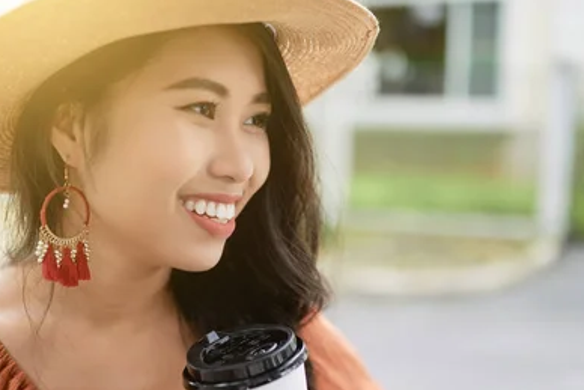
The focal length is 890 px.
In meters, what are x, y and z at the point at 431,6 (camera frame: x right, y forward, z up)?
(2.27, 14.64, 3.07)

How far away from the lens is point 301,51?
1532 mm

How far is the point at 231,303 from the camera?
1537 mm

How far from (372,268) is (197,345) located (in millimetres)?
6468

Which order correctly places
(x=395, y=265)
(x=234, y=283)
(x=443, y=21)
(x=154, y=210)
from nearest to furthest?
(x=154, y=210) → (x=234, y=283) → (x=395, y=265) → (x=443, y=21)

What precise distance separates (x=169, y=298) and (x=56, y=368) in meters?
0.24

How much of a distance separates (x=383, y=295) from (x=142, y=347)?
5.63 m

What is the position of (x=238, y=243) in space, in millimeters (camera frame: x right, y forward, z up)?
(-93, 1534, -83)

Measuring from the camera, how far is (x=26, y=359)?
1.39m

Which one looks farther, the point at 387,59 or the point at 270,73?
the point at 387,59

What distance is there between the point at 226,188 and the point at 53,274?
314 millimetres

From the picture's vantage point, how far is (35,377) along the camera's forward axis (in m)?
1.38

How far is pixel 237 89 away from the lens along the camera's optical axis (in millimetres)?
1276

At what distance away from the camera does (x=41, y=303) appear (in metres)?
1.46

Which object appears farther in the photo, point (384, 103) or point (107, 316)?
point (384, 103)

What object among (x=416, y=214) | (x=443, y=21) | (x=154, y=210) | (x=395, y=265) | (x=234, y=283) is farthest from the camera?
(x=443, y=21)

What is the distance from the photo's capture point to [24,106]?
4.59ft

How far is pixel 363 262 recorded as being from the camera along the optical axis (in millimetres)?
7858

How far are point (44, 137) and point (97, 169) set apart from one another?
0.13 meters

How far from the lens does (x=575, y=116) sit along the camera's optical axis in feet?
29.7

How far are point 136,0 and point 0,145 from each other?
0.46m

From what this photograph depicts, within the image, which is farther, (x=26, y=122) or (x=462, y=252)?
(x=462, y=252)

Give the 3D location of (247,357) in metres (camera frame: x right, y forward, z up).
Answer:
(-0.06, 1.10, -0.20)
